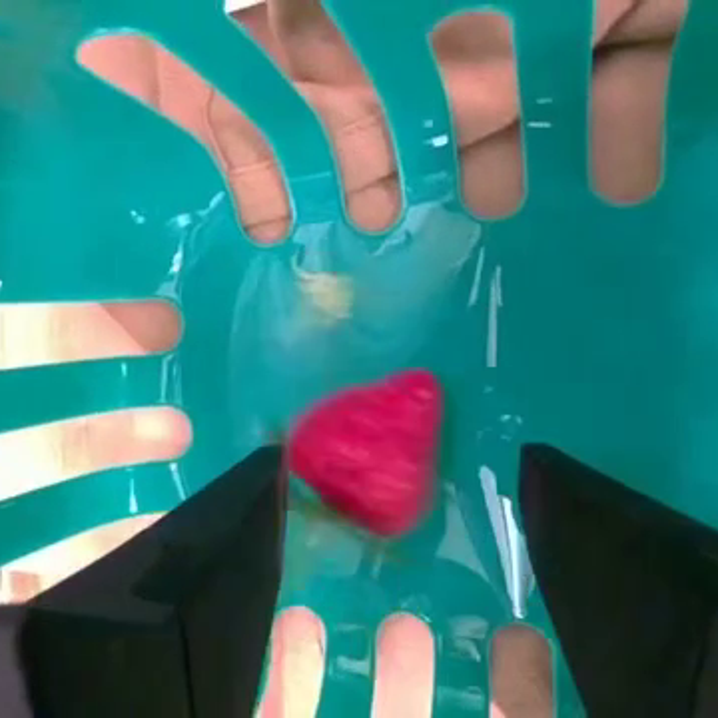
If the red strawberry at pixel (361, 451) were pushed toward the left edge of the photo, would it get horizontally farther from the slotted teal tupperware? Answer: yes
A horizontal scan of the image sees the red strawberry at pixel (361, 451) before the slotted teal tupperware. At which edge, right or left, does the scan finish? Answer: right
